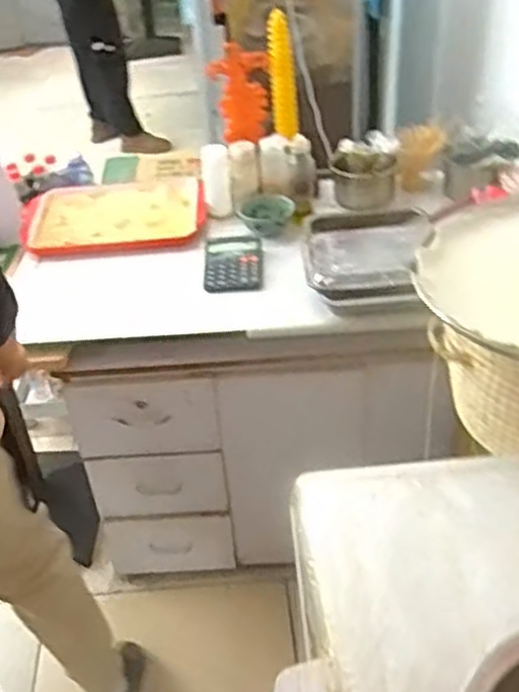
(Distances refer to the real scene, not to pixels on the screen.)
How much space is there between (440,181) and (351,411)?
0.717 metres

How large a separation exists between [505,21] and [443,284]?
49.40 inches

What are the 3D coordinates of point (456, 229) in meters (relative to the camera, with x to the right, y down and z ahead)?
(0.324, -0.192, 1.264)

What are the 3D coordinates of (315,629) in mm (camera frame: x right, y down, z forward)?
(61, 307, 815)

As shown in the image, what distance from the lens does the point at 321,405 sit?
1554 mm

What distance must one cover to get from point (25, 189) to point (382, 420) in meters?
1.121

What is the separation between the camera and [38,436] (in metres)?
2.340

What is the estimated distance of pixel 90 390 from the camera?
60.52 inches

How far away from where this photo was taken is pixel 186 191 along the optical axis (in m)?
1.897

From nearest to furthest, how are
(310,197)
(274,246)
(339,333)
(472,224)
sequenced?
(472,224)
(339,333)
(274,246)
(310,197)

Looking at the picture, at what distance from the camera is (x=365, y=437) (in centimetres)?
155.4

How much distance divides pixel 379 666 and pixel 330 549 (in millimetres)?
152

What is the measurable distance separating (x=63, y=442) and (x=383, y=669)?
176.1cm

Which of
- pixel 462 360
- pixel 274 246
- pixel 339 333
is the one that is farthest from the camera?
pixel 274 246

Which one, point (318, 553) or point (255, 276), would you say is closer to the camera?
point (318, 553)

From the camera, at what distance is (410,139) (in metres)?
1.965

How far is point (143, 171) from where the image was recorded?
7.514ft

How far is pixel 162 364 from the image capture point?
4.987 feet

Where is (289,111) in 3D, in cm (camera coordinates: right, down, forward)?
(7.1, -56.1, 183.0)

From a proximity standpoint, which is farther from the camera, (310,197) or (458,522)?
(310,197)

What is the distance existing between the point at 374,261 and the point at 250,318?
0.265 m

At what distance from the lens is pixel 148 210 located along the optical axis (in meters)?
1.869

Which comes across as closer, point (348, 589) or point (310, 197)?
point (348, 589)
